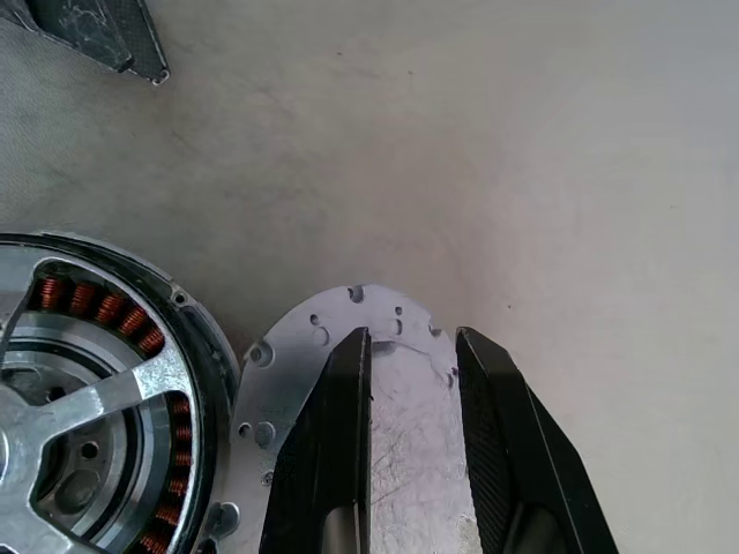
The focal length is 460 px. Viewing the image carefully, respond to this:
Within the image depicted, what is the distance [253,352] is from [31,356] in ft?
0.155

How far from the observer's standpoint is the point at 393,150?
0.176 metres

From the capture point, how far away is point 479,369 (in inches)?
3.21

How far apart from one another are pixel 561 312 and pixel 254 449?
0.139m

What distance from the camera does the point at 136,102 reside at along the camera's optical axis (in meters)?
0.142

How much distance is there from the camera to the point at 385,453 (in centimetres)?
11.5

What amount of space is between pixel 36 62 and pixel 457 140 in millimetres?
148

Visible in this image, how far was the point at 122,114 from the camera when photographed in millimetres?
139

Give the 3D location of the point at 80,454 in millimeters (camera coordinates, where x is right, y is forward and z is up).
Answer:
(-63, 100, -39)

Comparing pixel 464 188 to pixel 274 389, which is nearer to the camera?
pixel 274 389

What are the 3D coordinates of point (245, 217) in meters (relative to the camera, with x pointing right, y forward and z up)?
(-0.038, 0.147, 0.019)

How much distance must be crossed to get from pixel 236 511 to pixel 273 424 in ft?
0.064

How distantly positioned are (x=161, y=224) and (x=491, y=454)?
112 mm

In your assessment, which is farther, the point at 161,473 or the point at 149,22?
the point at 149,22

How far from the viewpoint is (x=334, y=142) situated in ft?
0.549

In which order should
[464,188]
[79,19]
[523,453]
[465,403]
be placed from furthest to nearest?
[464,188]
[79,19]
[465,403]
[523,453]

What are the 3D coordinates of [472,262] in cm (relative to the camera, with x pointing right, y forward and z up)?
(4.2, 17.7, 0.5)

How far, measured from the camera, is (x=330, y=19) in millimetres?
182

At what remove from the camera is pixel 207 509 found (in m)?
0.092

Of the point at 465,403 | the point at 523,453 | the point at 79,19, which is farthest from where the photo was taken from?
the point at 79,19

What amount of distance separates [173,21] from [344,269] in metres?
0.103

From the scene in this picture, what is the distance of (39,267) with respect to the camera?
0.091m

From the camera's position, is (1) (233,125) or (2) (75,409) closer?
(2) (75,409)
